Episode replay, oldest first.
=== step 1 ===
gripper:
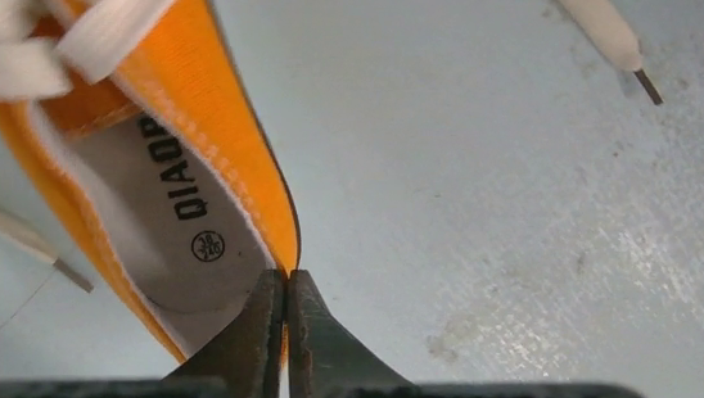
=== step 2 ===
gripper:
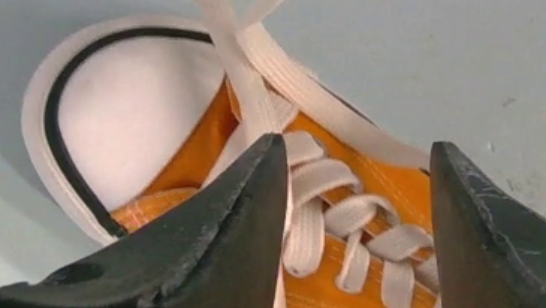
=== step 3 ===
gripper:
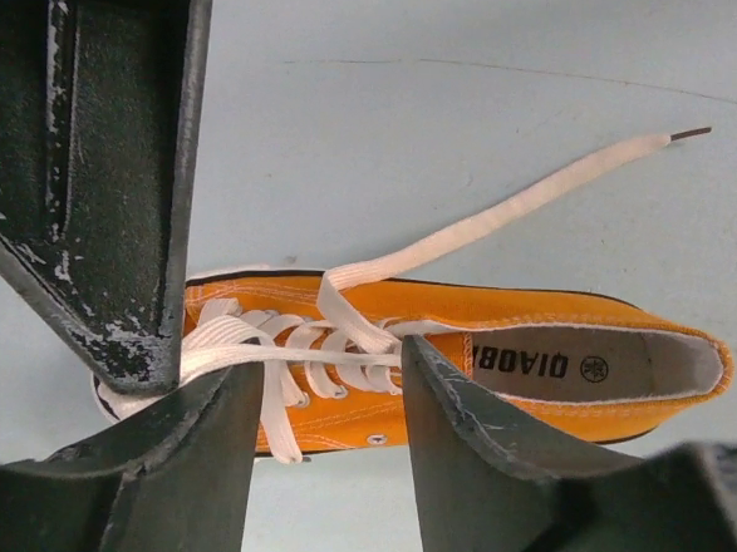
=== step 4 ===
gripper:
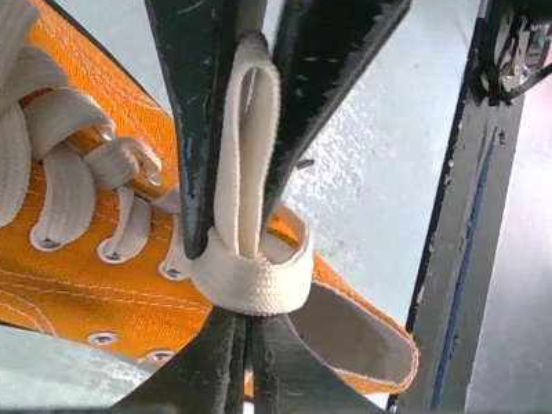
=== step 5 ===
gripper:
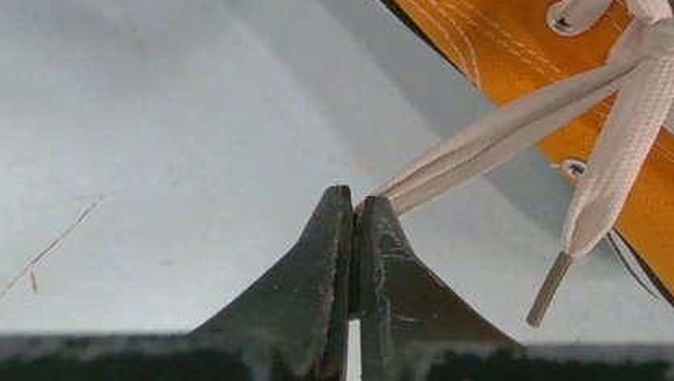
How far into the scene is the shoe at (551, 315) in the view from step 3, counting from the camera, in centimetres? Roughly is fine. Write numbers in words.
twenty-one centimetres
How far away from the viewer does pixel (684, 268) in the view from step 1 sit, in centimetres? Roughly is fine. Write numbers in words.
twenty-seven centimetres
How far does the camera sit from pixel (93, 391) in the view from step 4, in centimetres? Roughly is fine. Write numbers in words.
twenty centimetres
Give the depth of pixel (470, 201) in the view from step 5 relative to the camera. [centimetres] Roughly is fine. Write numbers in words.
twenty-one centimetres
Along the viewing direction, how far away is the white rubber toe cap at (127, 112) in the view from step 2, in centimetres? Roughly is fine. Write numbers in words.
twenty centimetres
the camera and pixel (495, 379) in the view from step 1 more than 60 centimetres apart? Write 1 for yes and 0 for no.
0
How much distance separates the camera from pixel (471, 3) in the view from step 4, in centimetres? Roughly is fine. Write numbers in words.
forty-seven centimetres
